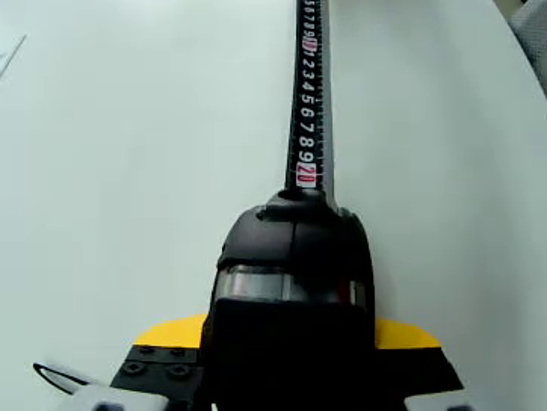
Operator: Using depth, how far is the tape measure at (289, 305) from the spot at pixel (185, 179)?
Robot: Approximately 12.8 cm.
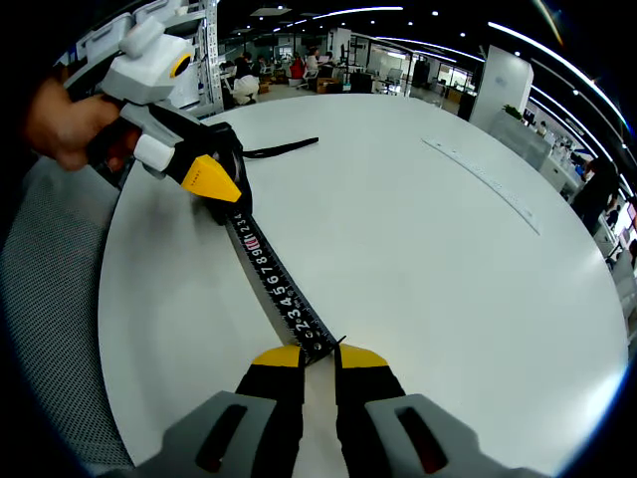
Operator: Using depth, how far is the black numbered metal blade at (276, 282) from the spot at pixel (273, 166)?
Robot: Approximately 17.6 cm.
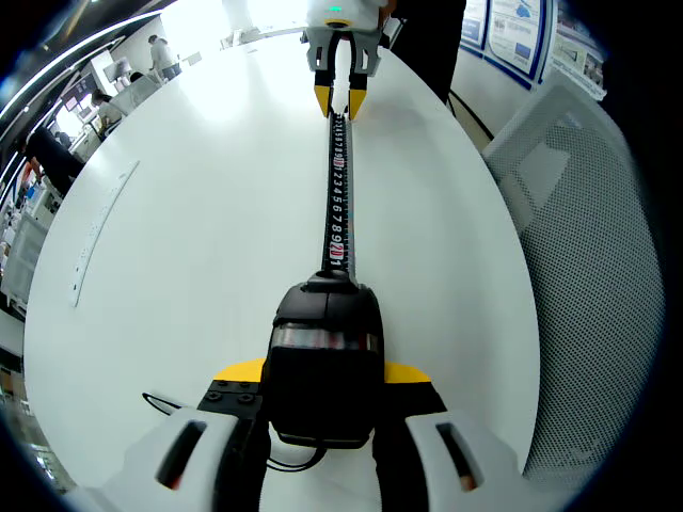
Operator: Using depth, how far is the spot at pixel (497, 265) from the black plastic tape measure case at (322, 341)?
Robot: Approximately 18.2 cm.
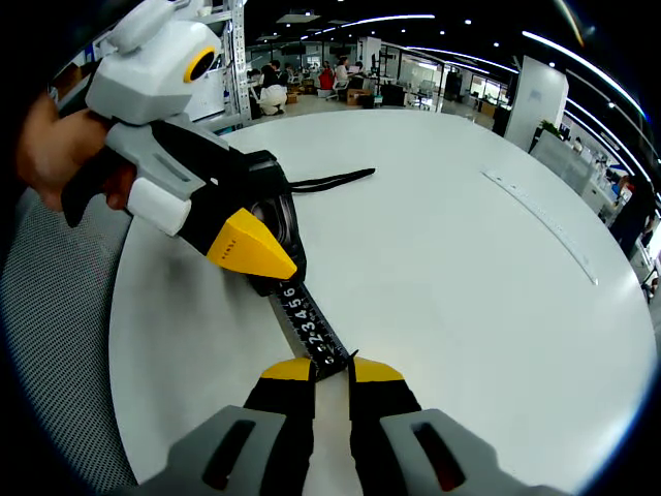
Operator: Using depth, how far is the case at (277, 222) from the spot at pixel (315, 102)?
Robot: Approximately 465.2 cm.
